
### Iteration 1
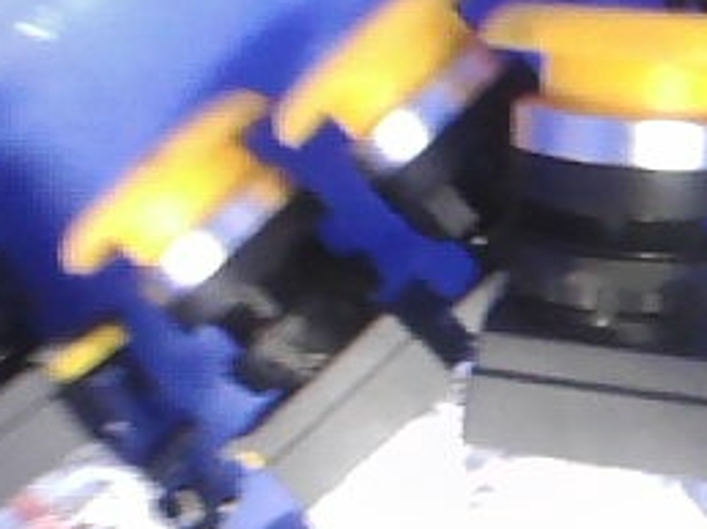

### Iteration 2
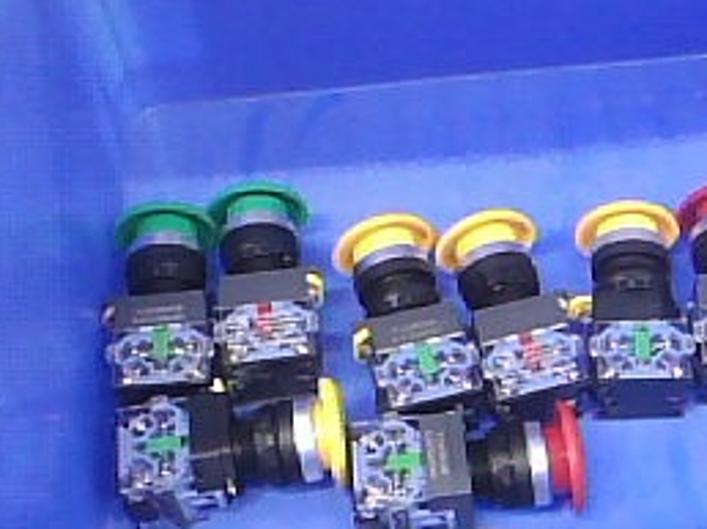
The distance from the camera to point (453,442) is 433 millimeters.
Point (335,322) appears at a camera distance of 500 millimeters.
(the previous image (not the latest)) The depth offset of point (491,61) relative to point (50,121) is -45 millimeters.
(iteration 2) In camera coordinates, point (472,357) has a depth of 456 millimeters.
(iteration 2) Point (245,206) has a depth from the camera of 503 millimeters.
